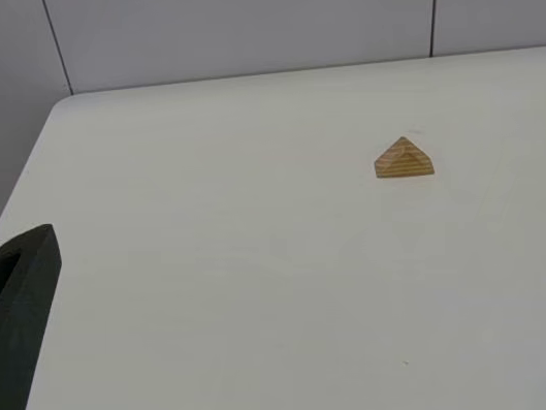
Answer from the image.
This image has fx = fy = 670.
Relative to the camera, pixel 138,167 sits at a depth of 60.7 centimetres.
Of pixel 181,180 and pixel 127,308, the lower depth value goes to pixel 127,308.
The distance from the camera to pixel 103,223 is 54.3 centimetres.
